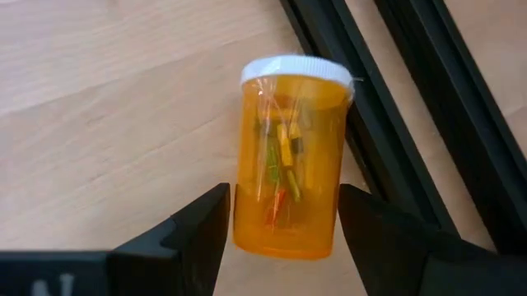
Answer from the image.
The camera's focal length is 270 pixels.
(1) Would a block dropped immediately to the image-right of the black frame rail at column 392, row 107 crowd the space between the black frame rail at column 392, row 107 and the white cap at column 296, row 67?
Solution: no
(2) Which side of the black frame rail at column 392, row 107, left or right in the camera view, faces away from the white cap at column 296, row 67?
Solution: right
